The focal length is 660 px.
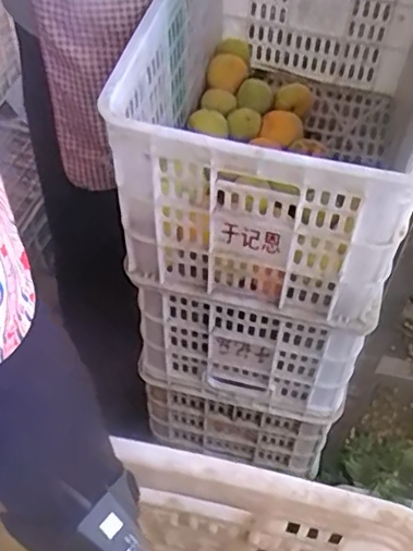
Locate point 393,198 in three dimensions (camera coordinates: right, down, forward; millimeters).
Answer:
(184, -75, 645)

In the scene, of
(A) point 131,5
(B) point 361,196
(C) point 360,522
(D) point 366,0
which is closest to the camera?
(C) point 360,522

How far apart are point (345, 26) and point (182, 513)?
0.818 metres

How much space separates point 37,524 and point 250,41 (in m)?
0.927

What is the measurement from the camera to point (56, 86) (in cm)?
91.9

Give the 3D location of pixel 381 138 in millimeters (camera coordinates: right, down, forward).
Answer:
(273, -212, 1028)

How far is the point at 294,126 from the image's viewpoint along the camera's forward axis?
1.065 meters

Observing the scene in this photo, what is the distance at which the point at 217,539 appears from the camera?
52.4 cm

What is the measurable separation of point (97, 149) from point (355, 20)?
442 millimetres

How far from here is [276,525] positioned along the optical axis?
478 mm

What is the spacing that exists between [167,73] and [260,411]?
1.788 feet

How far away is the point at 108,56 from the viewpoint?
34.52 inches

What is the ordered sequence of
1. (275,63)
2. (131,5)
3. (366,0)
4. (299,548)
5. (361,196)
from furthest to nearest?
1. (275,63)
2. (366,0)
3. (131,5)
4. (361,196)
5. (299,548)

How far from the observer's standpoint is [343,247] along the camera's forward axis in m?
0.736

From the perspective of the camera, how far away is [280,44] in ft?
3.626

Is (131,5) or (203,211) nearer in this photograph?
(203,211)

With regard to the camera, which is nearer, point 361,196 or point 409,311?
point 361,196

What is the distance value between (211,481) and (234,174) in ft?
1.110

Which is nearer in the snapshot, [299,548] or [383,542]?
[383,542]

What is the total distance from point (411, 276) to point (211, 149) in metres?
0.684

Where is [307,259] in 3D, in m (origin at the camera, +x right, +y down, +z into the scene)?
(0.119, -0.018, 0.768)

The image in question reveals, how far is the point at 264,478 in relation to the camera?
43.8cm

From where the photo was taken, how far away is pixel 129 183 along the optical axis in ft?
2.471
